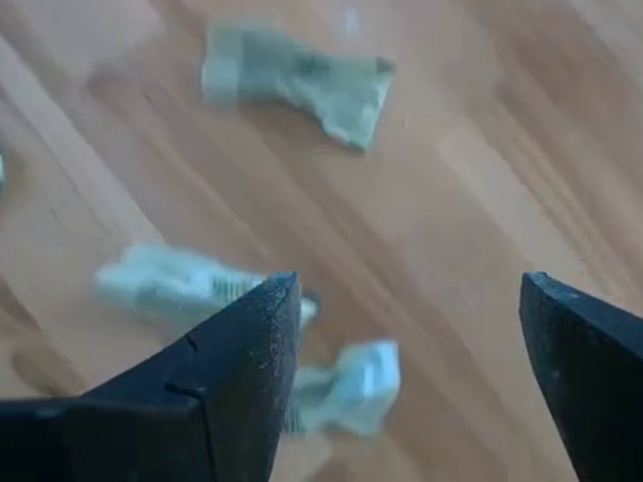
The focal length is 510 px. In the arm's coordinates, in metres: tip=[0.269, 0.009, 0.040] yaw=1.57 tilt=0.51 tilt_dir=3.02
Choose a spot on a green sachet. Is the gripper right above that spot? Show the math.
Green sachet: at (262, 68)
Going straight down, the gripper lands at: (389, 287)
Gap right in the image: about -0.042 m
Gap up in the image: about 0.070 m
Image right, in the arm's axes = (cos(yaw), sin(yaw)) = (cos(1.57), sin(1.57)) = (0.001, 1.000)
Image up, in the arm's axes = (-sin(yaw), cos(yaw)) = (-1.000, 0.001)
Move = gap right * image right + gap up * image up = -0.042 * (0.001, 1.000) + 0.070 * (-1.000, 0.001) = (-0.070, -0.042) m
Target = tip + move = (0.269, 0.009) + (-0.070, -0.042) = (0.199, -0.033) m
Length of the move = sqrt((-0.070)^2 + (-0.042)^2) = 0.082 m
Lined up (within 0.02 m)? 0.082 >= 0.02, so no
